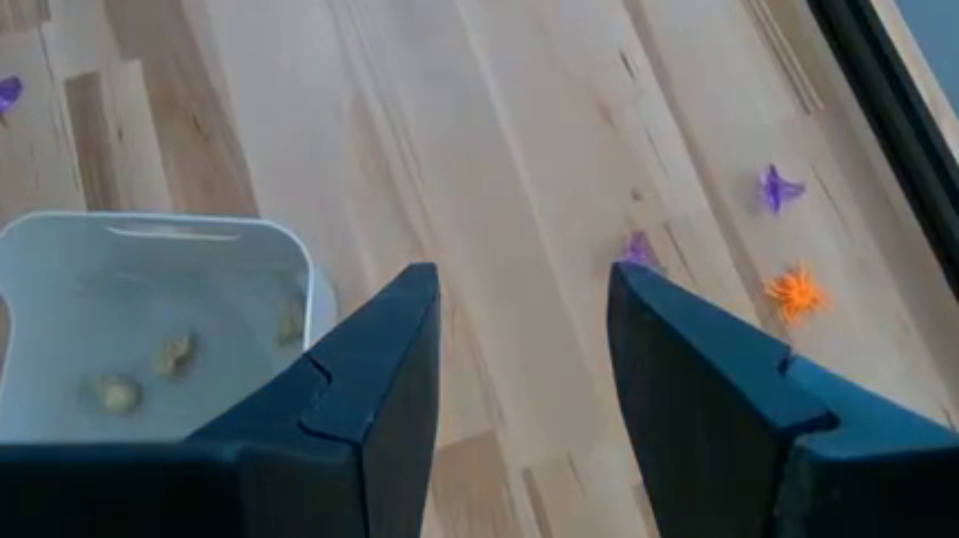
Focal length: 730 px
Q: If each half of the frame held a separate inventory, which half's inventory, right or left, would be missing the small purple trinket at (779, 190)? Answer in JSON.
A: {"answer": "left"}
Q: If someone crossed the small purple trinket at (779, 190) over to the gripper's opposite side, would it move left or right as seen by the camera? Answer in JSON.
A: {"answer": "left"}
